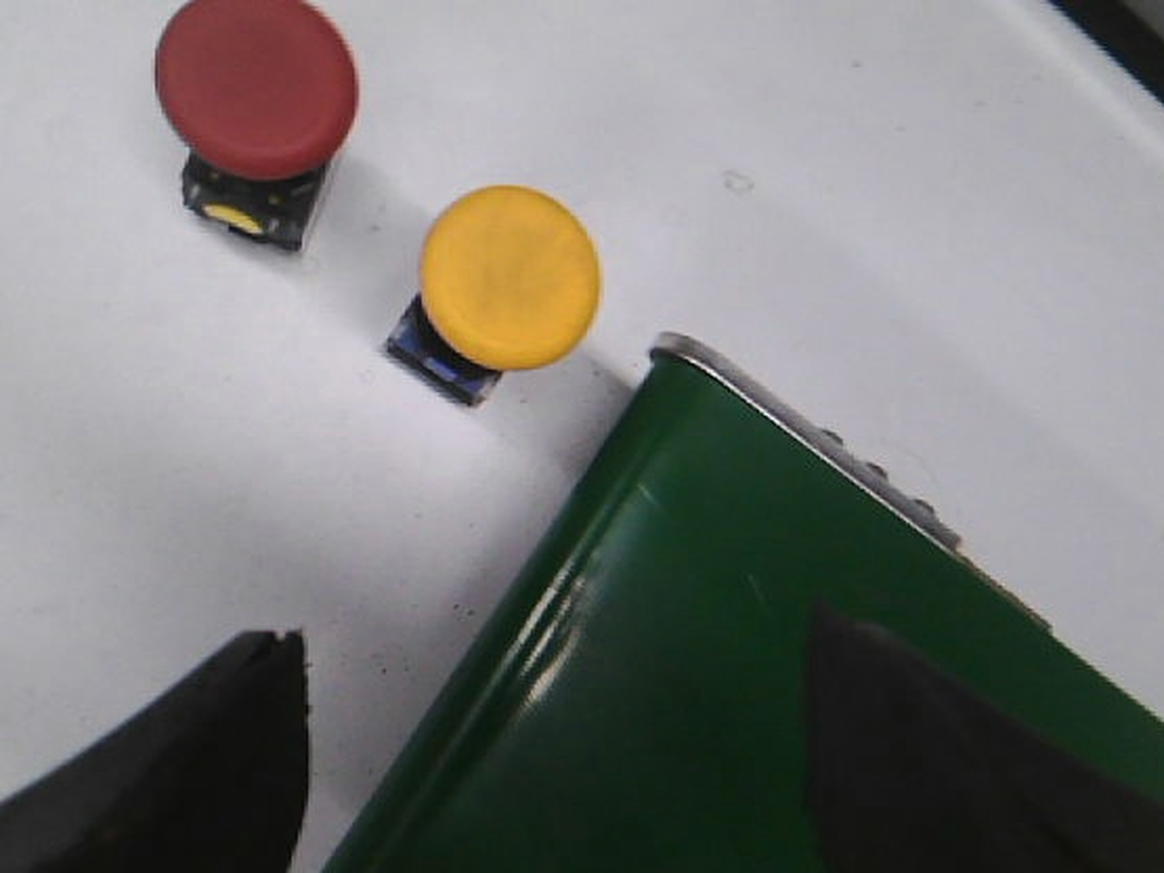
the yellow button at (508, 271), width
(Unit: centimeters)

Roughly 3.7 cm.

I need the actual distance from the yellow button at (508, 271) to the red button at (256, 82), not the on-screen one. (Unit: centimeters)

I'd say 6.0 cm.

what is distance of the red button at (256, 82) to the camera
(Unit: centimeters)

About 20.0 cm from the camera.

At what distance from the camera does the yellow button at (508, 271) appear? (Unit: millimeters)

That's 210 mm.

